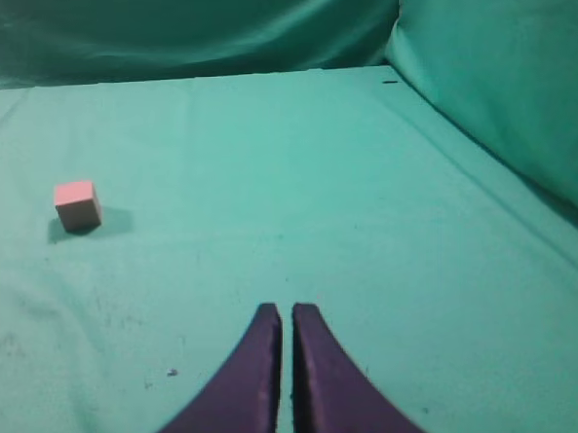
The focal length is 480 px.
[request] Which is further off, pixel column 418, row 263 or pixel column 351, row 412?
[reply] Pixel column 418, row 263.
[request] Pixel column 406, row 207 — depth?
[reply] 331mm.
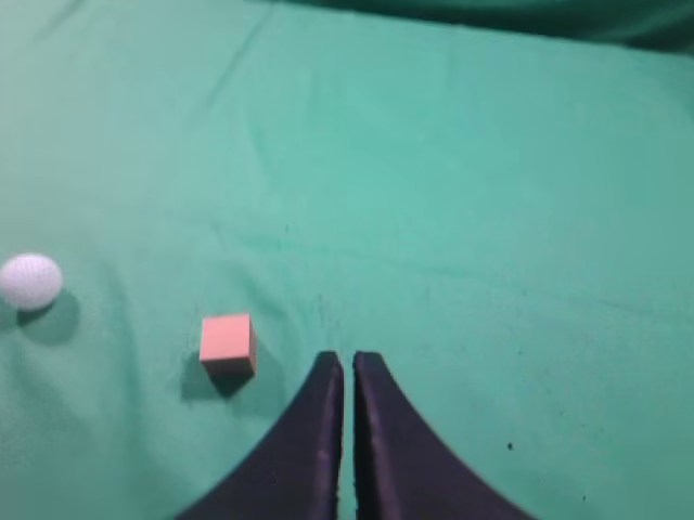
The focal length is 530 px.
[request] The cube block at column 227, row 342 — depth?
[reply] 315mm.
